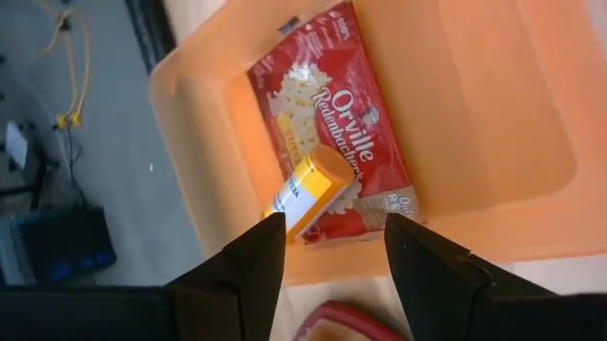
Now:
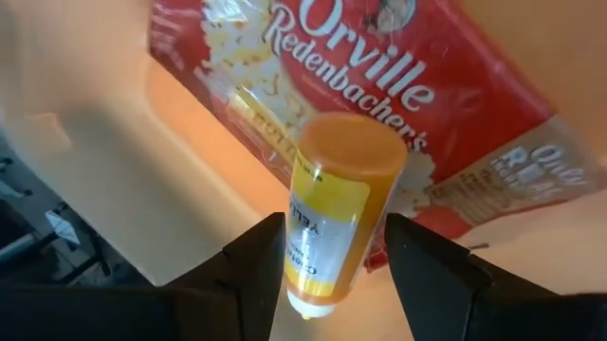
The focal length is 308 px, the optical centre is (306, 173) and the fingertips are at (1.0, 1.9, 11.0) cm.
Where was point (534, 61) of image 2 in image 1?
[413, 161]
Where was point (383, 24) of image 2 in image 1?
[365, 119]
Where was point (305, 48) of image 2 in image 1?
[328, 112]
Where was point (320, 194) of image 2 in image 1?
[308, 178]
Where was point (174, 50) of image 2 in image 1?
[261, 77]
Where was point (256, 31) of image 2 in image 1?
[309, 93]
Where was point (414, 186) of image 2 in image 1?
[349, 196]
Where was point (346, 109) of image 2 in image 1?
[333, 147]
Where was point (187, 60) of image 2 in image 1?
[266, 85]
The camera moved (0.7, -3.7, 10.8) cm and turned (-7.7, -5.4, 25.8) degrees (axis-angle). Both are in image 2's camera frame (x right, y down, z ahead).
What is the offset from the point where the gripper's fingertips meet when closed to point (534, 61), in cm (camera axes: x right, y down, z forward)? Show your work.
In image 1: (413, 161)
Lens distortion: small
Corrected for the turn = (413, 161) rotated by (7.7, 5.4, -25.8) degrees = (422, 64)
Disparity in x = 422 − 534 = -112 px
Pixels from centre = 422 − 306 = 116 px
Depth = (focal length × move right − pixels from centre × move ahead) ÷ disparity = (308 × 0.7 − 116 × 10.8) ÷ (-112) = (215.6 − 1252.8) ÷ (-112) = -1037.2 ÷ (-112) = 9.3 cm
Right of the camera = (x − centre x) × depth ÷ focal length = (534 − 306) × 9.3 ÷ 308 = 6.9 cm
Down from the camera = (y − centre y) × depth ÷ focal length = (61 − 173) × 9.3 ÷ 308 = -3.4 cm
From the fingertips = (right, down, depth) − fingertips = (6.9, -3.4, 9.3) − (1.0, 1.9, 11.0) = (5.9, -5.3, -1.7) cm
Is that point where the fingertips would close? no
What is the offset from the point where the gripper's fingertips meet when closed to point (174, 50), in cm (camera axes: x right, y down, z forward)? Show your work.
In image 1: (261, 77)
Lens distortion: small
Corrected for the turn = (261, 77) rotated by (7.7, 5.4, -25.8) degrees = (240, 57)
Disparity in x = 240 − 174 = 66 px
Pixels from centre = 240 − 306 = -66 px
Depth = (focal length × move right − pixels from centre × move ahead) ÷ disparity = (308 × 0.7 − (-66) × 10.8) ÷ 66 = (215.6 − (-712.8)) ÷ 66 = 928.4 ÷ 66 = 14.1 cm
Right of the camera = (x − centre x) × depth ÷ focal length = (174 − 306) × 14.1 ÷ 308 = -6.0 cm
Down from the camera = (y − centre y) × depth ÷ focal length = (50 − 173) × 14.1 ÷ 308 = -5.6 cm
From the fingertips = (right, down, depth) − fingertips = (-6.0, -5.6, 14.1) − (1.0, 1.9, 11.0) = (-7.0, -7.5, 3.1) cm
Is that point where the fingertips would close? no
